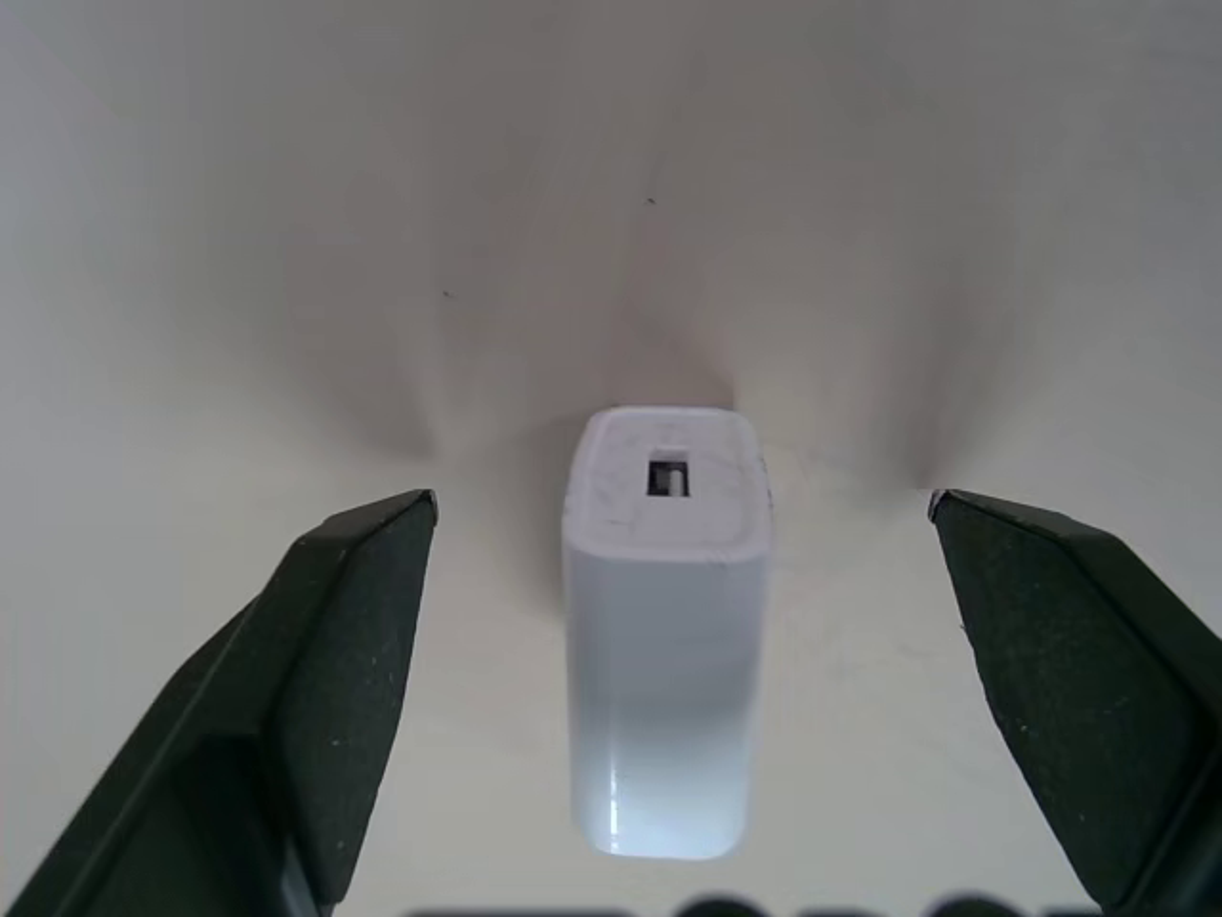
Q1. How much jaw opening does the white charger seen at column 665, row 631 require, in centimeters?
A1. 2.2 centimeters.

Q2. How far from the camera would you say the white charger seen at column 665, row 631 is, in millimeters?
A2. 82 millimeters.

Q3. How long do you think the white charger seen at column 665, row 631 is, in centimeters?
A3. 5.8 centimeters.

